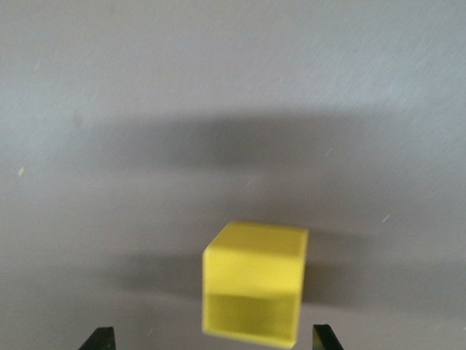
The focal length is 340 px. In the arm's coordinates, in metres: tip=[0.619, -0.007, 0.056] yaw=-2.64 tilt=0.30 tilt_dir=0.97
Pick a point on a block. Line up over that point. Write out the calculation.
Block: pixel (254, 286)
Where the gripper would land: (225, 312)
Gap right in the image ≈ 0.016 m
Gap up in the image ≈ 0.017 m
Image right, in the arm's axes = (cos(yaw), sin(yaw)) = (cos(-2.64), sin(-2.64)) = (-0.877, -0.481)
Image up, in the arm's axes = (-sin(yaw), cos(yaw)) = (0.481, -0.877)
Move = gap right · image right + gap up · image up = 0.016 · (-0.877, -0.481) + 0.017 · (0.481, -0.877) = (-0.006, -0.023) m
Goal = tip + move = (0.619, -0.007) + (-0.006, -0.023) = (0.613, -0.030) m
Distance to move = √((-0.006)² + (-0.023)²) = 0.024 m
Lined up to begin with (within 0.02 m)? 0.024 ≥ 0.02, so no
